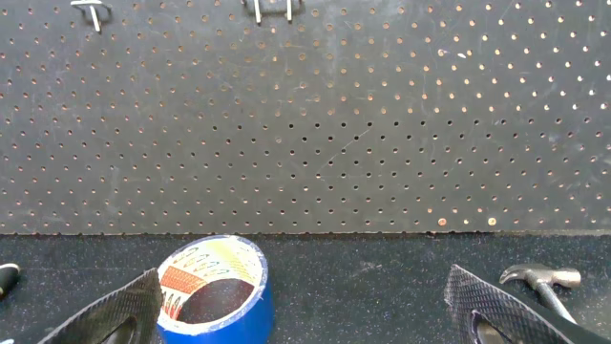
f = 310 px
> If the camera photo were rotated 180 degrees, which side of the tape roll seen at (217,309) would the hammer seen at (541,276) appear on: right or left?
left
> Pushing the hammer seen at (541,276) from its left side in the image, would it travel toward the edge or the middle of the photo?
the edge
